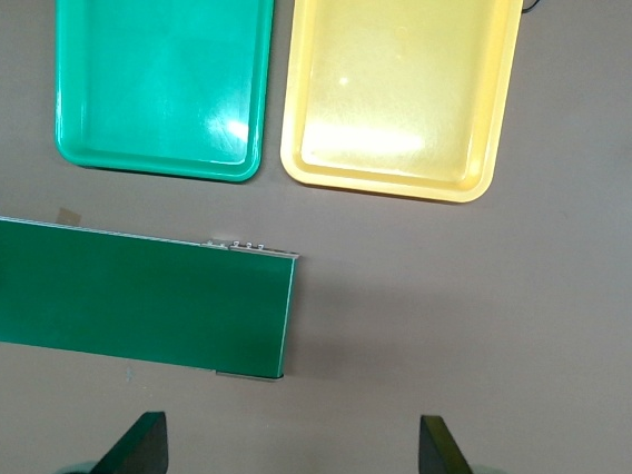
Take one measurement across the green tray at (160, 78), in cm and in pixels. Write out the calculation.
True size ≈ 25.2 cm
Edges: (56, 88), (265, 90)
Size in pixels = √((265 − 56)² + (90 − 88)²) = 209 px
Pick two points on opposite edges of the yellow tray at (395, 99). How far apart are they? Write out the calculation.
True size ≈ 26.4 cm
Edges: (288, 81), (504, 102)
Size in pixels = √((504 − 288)² + (102 − 81)²) = 217 px
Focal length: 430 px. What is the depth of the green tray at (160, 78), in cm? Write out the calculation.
Depth = focal length × true size / size in pixels = 430 × 25.2 / 209 = 51.8 cm
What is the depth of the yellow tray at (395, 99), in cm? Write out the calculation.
Depth = focal length × true size / size in pixels = 430 × 26.4 / 217 = 52.3 cm
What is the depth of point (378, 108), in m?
0.54
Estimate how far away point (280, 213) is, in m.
0.56
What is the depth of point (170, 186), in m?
0.56
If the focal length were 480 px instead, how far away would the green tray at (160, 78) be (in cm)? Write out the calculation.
Depth = focal length × true size / size in pixels = 480 × 25.2 / 209 = 57.9 cm
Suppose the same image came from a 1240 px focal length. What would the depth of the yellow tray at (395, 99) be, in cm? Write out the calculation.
Depth = focal length × true size / size in pixels = 1240 × 26.4 / 217 = 150.9 cm
